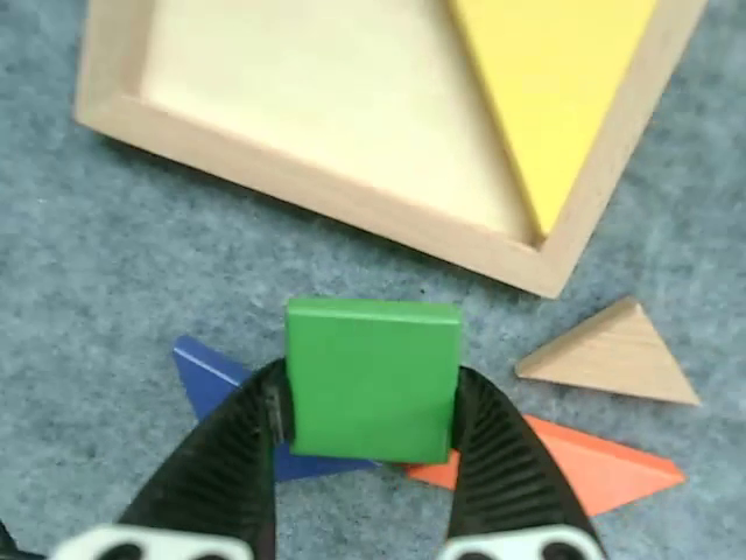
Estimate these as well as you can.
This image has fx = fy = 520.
Suppose a robot labels objects in order along a horizontal pass, and the dark blue triangle at x=218, y=373 gets an earlier label than the plain wooden triangle at x=611, y=356. Did it start at the right or left?
A) right
B) left
B
If the image were flipped vertically, which would be further left, the plain wooden triangle at x=611, y=356 or the dark blue triangle at x=218, y=373?
A) the dark blue triangle
B) the plain wooden triangle
A
